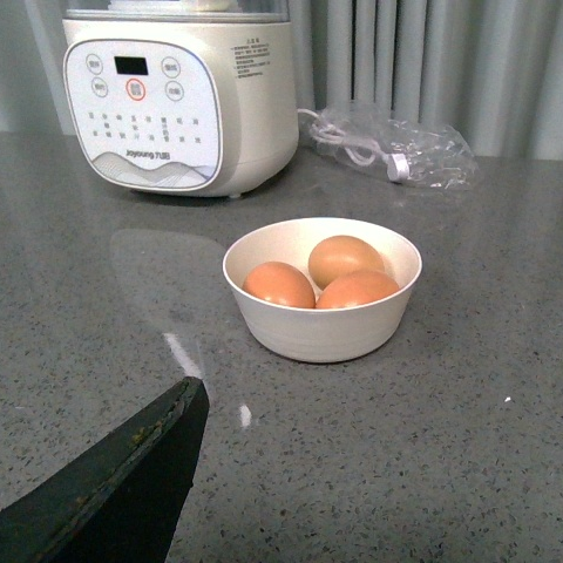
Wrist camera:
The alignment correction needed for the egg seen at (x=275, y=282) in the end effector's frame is 5.2 cm left and 6.3 cm down.
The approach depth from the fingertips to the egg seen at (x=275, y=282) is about 16.0 cm.
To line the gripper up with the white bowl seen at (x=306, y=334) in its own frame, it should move 3.2 cm left and 7.8 cm down.
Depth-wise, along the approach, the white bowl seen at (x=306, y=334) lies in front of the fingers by 12.8 cm.
